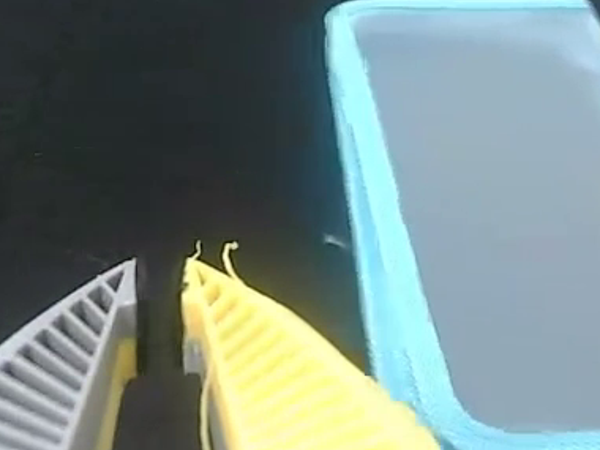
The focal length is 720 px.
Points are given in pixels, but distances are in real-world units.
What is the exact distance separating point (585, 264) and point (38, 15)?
26.4cm

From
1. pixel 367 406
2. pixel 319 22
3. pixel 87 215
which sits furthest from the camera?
pixel 319 22

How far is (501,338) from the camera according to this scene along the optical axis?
0.26 metres

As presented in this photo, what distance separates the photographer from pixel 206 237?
0.26 m

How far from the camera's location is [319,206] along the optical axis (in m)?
0.28

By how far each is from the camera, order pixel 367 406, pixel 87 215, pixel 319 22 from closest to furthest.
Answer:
pixel 367 406 < pixel 87 215 < pixel 319 22

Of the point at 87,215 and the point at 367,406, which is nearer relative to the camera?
the point at 367,406

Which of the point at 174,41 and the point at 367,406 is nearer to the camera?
the point at 367,406

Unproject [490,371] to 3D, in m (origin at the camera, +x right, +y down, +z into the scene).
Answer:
(0.062, 0.048, 0.251)

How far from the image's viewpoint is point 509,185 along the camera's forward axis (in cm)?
31.2

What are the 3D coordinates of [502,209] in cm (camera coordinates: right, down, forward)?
(8.1, -0.7, 30.2)

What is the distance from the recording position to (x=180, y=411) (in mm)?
221

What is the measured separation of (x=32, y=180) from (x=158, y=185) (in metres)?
0.05

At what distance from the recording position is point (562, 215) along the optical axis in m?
0.30

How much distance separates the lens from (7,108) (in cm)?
28.5

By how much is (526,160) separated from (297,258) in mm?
123

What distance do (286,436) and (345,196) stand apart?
20.0 cm

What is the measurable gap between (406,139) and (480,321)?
0.09 metres

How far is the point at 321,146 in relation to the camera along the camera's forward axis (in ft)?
0.99

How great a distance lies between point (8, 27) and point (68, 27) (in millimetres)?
28

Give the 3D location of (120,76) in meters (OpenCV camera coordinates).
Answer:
(-0.080, -0.066, 0.310)

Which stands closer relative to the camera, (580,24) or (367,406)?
(367,406)

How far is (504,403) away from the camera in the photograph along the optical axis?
24.5 cm
